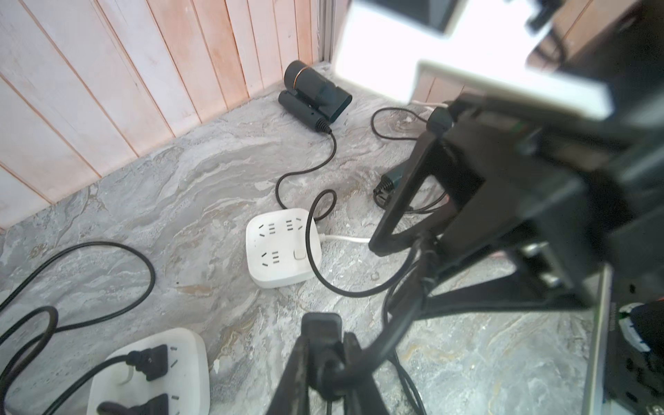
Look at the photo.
Q1. Would the white power strip go between two walls 3 cm apart?
A1. no

Q2. distance between the black blow dryer @ (315, 93) and the table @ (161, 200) in cm? Round it. Number only.
A2. 34

